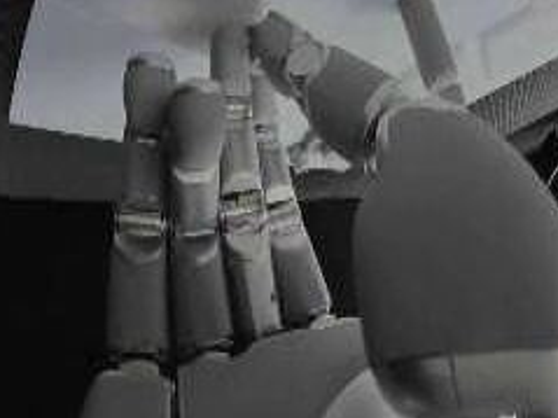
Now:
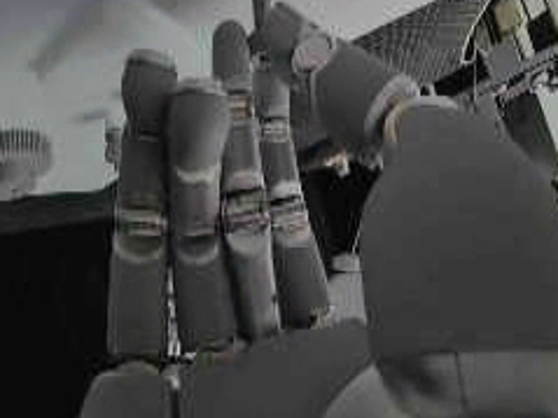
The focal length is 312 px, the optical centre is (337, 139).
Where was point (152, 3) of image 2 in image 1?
[482, 45]
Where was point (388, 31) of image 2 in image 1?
out of view
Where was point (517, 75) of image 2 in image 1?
out of view
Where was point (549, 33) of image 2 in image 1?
out of view
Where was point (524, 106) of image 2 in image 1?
out of view
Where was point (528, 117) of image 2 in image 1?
out of view
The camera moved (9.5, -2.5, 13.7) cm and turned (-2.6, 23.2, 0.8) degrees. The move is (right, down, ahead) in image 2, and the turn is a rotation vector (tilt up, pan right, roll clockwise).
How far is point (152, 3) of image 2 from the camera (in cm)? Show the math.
Match in image 1: (482, 45)
Lens distortion: too large to triangulate
Depth ~ 11.5 cm
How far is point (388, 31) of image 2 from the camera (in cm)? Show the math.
Match in image 1: out of view, so can't triangulate
Depth ~ 28.5 cm
